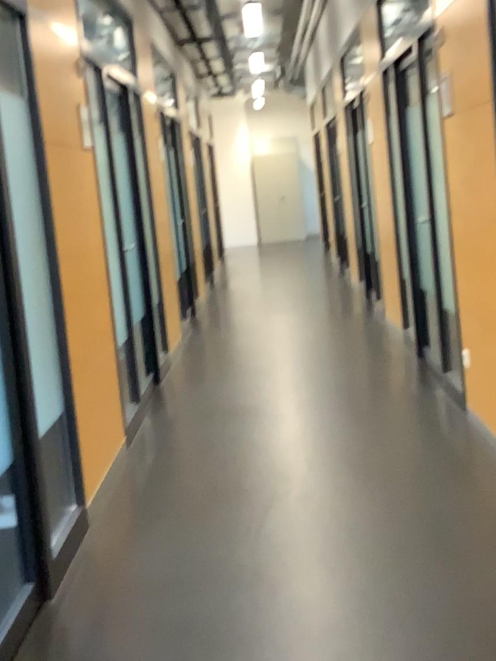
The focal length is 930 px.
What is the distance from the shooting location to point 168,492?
13.8ft

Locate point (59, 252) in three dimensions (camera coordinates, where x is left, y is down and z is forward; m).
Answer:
(0.77, -0.32, 3.84)

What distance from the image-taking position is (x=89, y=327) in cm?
415

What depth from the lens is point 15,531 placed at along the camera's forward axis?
3587 millimetres

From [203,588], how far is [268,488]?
95cm

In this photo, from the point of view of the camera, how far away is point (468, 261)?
170 inches

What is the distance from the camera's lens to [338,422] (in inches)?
195

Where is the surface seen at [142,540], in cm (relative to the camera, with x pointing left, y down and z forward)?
(40, 80, 366)

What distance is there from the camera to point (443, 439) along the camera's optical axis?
4.47 metres

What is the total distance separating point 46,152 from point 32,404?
1.08 m

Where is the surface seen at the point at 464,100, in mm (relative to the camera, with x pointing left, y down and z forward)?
(-984, -1045, 4086)

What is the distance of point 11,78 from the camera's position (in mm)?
3266

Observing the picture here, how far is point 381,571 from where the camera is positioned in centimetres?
313

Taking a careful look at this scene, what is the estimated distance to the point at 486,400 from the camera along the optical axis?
435cm
